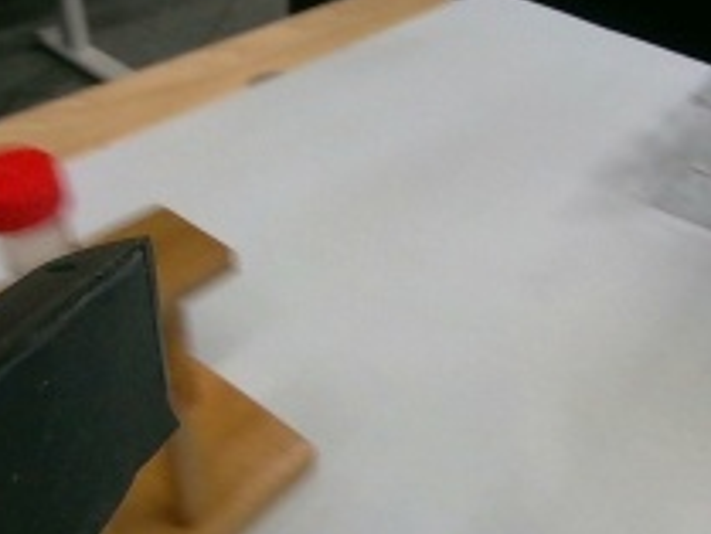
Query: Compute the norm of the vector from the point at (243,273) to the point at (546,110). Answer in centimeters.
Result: Approximately 25 centimeters.
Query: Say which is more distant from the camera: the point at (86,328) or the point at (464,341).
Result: The point at (464,341) is further away.
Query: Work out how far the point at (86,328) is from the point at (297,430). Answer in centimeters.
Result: roughly 22 centimeters
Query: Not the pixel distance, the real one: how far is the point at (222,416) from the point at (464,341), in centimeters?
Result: They're about 11 centimeters apart.
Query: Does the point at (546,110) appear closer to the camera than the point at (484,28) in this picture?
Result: Yes
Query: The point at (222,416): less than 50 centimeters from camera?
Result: Yes
